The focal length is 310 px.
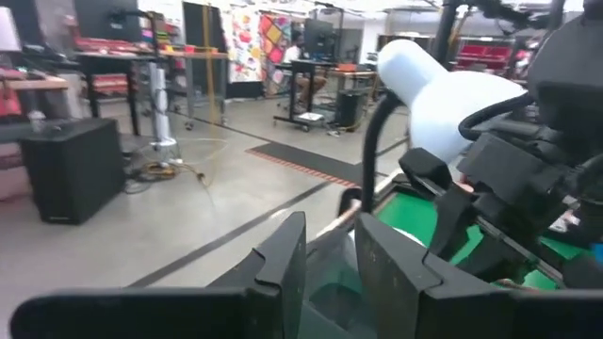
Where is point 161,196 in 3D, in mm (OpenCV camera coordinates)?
(-1144, 193, 2440)

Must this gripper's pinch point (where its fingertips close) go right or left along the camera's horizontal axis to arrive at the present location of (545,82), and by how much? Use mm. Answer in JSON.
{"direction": "right", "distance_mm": 146}

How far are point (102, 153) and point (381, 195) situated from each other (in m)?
2.223

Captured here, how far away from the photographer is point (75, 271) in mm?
1599

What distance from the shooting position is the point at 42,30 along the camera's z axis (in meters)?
2.528

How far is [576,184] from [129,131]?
12.892 ft

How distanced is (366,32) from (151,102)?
3.482 metres

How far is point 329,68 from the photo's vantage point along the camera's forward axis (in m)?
4.310

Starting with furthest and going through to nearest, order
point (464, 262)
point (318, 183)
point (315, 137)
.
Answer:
point (315, 137) > point (318, 183) > point (464, 262)

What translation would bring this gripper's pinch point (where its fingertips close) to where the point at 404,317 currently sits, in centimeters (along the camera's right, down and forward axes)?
(1.2, 1.3, -4.2)

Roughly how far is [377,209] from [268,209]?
5.882 ft

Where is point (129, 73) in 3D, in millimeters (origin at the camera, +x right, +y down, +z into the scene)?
(-1695, -956, 2938)

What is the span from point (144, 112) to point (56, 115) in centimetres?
140.4

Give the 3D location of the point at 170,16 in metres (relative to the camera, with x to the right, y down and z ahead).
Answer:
(-1.936, -2.250, 4.367)

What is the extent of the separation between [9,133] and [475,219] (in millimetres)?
2513

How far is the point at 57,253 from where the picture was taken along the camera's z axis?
1.714 metres

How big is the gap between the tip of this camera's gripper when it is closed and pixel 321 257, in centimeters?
30.5

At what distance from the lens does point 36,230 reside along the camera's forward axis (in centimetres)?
190.3

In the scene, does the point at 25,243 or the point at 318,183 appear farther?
the point at 318,183

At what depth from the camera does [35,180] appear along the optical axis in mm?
1863

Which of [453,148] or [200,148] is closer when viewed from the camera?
[453,148]

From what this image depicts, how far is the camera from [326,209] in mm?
2430

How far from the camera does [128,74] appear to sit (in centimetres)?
293.8

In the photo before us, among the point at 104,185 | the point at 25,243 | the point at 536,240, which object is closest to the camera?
the point at 536,240

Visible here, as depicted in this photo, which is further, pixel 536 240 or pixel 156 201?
pixel 156 201

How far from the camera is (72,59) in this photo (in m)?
2.546

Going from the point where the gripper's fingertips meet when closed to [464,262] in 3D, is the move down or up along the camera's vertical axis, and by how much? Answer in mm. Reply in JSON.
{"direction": "down", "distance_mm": 54}
